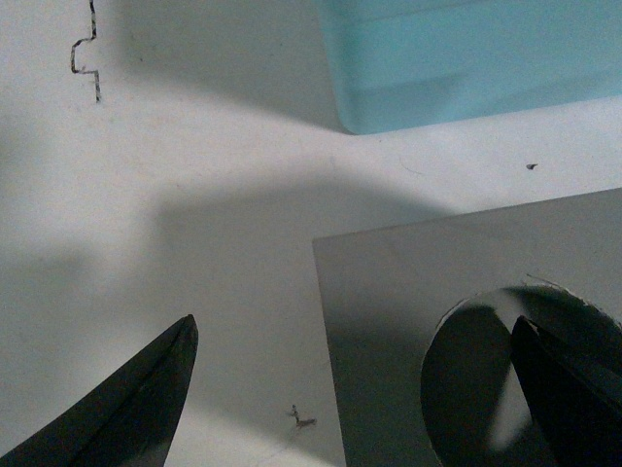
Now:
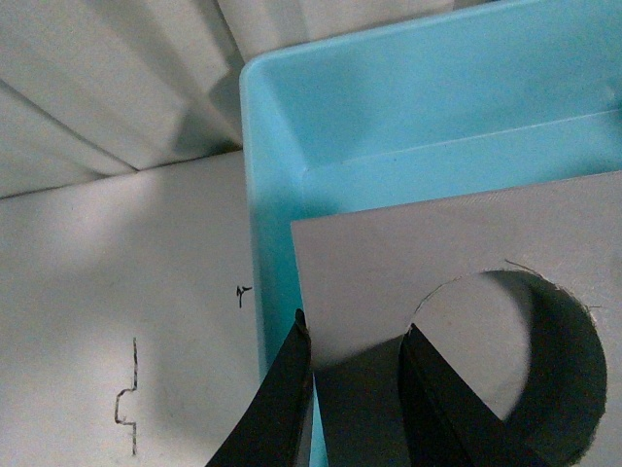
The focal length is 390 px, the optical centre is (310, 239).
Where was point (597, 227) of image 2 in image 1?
out of view
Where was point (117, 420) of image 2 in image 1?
[74, 70]
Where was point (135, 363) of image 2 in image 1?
[92, 12]
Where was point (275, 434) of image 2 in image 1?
on the gripper
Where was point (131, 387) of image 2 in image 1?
[89, 36]
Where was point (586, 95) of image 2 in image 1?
out of view
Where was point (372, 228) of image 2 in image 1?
moved
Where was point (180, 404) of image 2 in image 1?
[151, 47]
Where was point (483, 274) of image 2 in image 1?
moved
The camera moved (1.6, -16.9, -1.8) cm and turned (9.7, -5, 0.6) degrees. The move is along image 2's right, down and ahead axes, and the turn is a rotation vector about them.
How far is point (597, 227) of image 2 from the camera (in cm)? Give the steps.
Same point in image 1: out of view, so can't triangulate
Estimated depth ≈ 9.5 cm
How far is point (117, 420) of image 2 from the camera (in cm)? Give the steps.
Same point in image 1: (74, 70)
Lens distortion: small
With the camera's turn undone = (74, 70) rotated by (-9.7, 5, -0.6) degrees = (128, 151)
Shift in y = 151 - 420 = -269 px
Pixels from centre = 151 - 239 = -88 px
Depth = (focal length × move down - pixels from centre × move ahead) / shift = (390 × (-16.9) - (-88) × (-1.8)) / (-269) = (-6591 - 158.4) / (-269) = -6749.4 / (-269) = 25.1 cm
